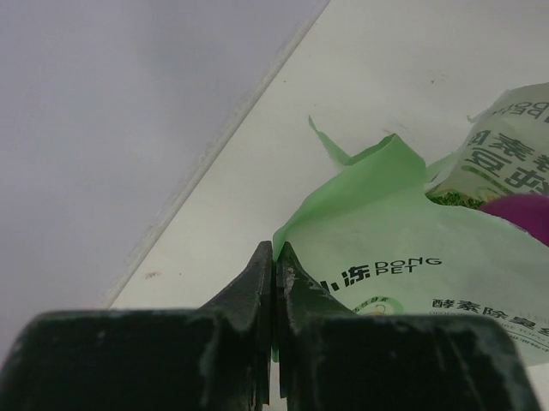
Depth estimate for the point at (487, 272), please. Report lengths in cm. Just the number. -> 15.5
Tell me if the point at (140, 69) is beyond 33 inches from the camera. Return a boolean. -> false
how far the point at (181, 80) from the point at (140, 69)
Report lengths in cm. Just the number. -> 6.1
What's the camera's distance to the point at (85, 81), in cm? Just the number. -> 37.1
